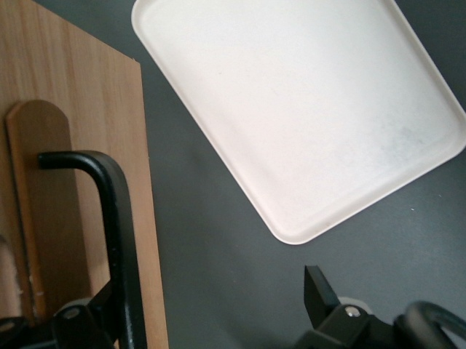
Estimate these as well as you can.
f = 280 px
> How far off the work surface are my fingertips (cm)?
23.4
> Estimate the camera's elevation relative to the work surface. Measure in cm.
37.6
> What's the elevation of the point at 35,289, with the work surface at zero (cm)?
28.6
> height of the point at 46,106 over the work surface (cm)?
26.2
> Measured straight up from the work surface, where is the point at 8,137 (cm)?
28.0
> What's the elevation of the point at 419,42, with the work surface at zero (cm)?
0.0
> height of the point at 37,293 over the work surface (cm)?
28.6
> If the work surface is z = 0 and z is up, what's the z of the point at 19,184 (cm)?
28.3
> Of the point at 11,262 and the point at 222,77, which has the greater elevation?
point at 11,262
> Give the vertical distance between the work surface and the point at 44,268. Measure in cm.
28.1
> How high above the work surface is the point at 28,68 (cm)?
26.2
